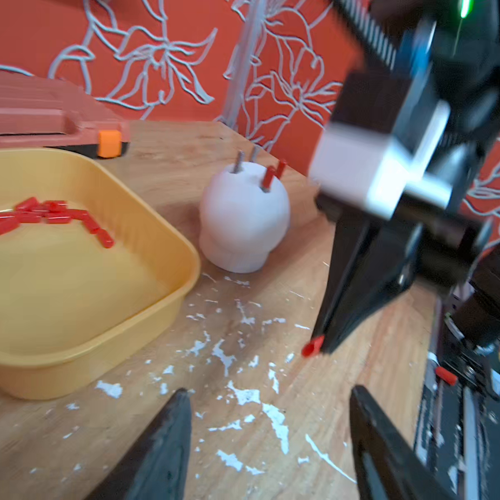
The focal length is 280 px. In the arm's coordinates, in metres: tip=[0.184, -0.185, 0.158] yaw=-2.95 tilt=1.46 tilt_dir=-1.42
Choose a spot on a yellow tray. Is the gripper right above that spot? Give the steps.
Yellow tray: at (190, 264)
Going straight down, the gripper lands: below the image
Gap right in the image ≈ -0.048 m
Gap up in the image ≈ 0.162 m
Image right, in the arm's axes = (cos(yaw), sin(yaw)) = (cos(-2.95), sin(-2.95)) = (-0.982, -0.190)
Image up, in the arm's axes = (-sin(yaw), cos(yaw)) = (0.190, -0.982)
Move = gap right × image right + gap up × image up = -0.048 × (-0.982, -0.190) + 0.162 × (0.190, -0.982) = (0.078, -0.150) m
Target = tip + move = (0.184, -0.185) + (0.078, -0.150) = (0.262, -0.335) m
Distance to move = √(0.078² + (-0.150)²) = 0.169 m
Lined up (within 0.02 m)? 0.169 ≥ 0.02, so no
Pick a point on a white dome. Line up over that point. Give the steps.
White dome: at (244, 224)
Going straight down, the gripper lands: below the image
Gap right in the image ≈ -0.004 m
Gap up in the image ≈ 0.222 m
Image right, in the arm's axes = (cos(yaw), sin(yaw)) = (cos(-2.95), sin(-2.95)) = (-0.982, -0.190)
Image up, in the arm's axes = (-sin(yaw), cos(yaw)) = (0.190, -0.982)
Move = gap right × image right + gap up × image up = -0.004 × (-0.982, -0.190) + 0.222 × (0.190, -0.982) = (0.046, -0.217) m
Target = tip + move = (0.184, -0.185) + (0.046, -0.217) = (0.230, -0.402) m
Distance to move = √(0.046² + (-0.217)²) = 0.222 m
Lined up before the move (within 0.02 m)? 0.222 ≥ 0.02, so no
